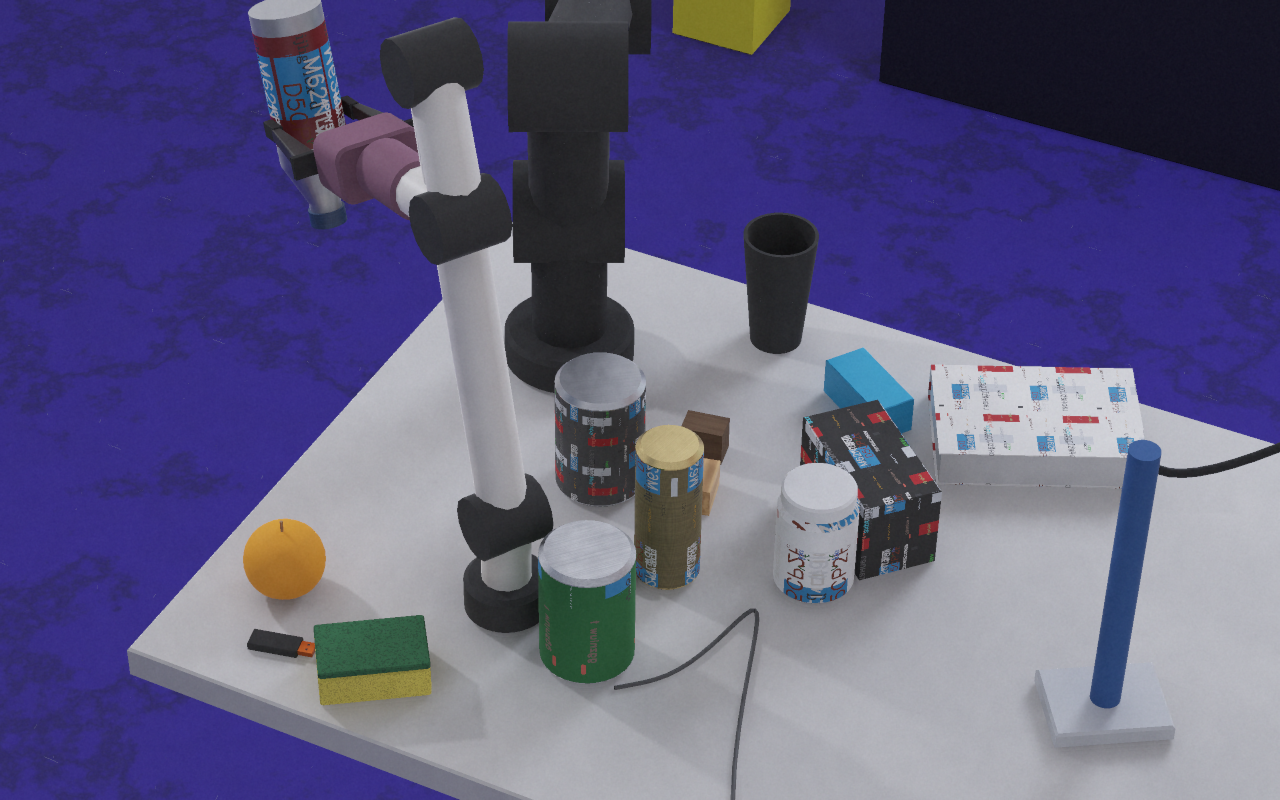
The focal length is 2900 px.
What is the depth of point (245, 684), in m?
2.228
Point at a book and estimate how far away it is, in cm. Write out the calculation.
Position in the image: (1032, 425)
Opposite edges: (931, 424), (1142, 428)
Size in pixels = √((1142 - 931)² + (428 - 424)²) = 211 px
Physical size ≈ 17.6 cm
Depth = focal length · physical size / size in pixels = 2900 · 17.6 / 211 = 241.9 cm
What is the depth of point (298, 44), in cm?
226.3
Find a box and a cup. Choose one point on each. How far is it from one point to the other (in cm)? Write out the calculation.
Box: at (881, 485), depth ≈ 230.1 cm
Cup: at (778, 278), depth ≈ 248.8 cm
Difference across the image ≈ 18.7 cm
Depth difference = 248.8 - 230.1 = 18.7 cm
Distance = √(difference across the image² + depth difference²) = √(18.7² + 18.7²) = 26.4 cm
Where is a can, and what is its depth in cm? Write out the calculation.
Position in the image: (587, 601)
Opposite edges: (587, 520), (587, 683)
Size in pixels = 683 - 520 = 163 px
Physical size ≈ 12.6 cm
Depth = focal length · physical size / size in pixels = 2900 · 12.6 / 163 = 224.2 cm
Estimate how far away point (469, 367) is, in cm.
215.8
